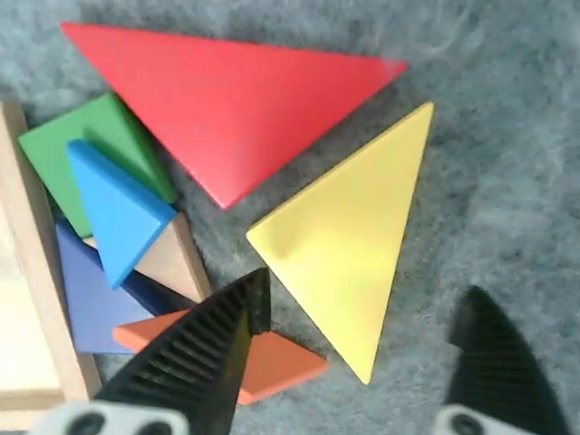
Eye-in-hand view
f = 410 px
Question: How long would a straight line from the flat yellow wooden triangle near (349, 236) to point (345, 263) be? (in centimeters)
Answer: roughly 1 centimeter

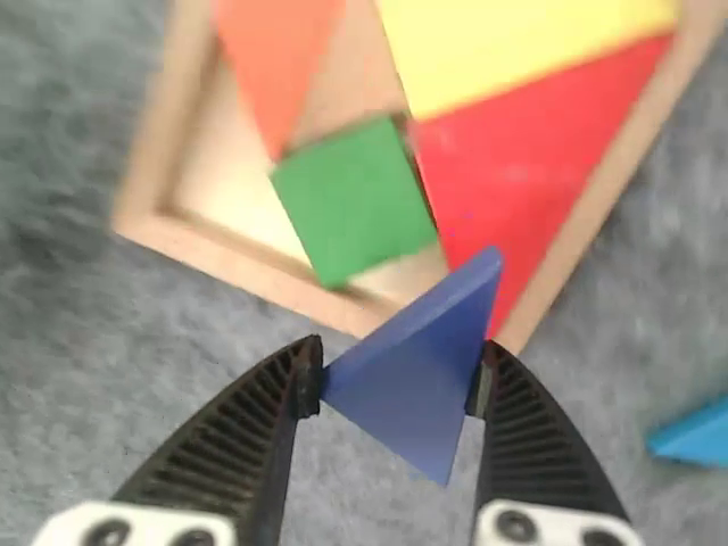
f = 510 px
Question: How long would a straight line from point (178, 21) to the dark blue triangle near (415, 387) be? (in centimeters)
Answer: roughly 10 centimeters

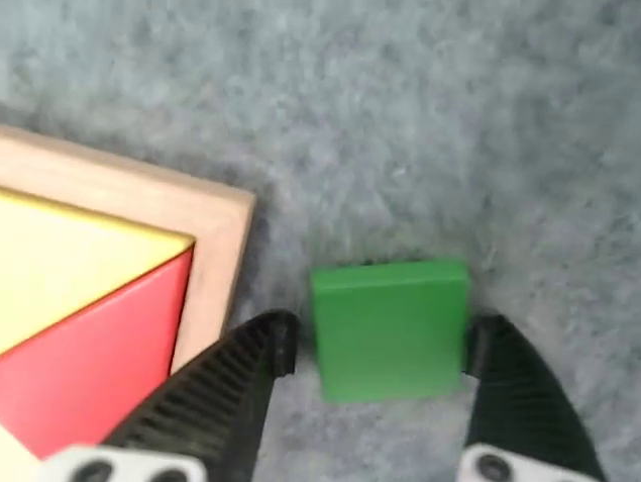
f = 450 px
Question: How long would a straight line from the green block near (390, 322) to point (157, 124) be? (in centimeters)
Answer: roughly 7 centimeters

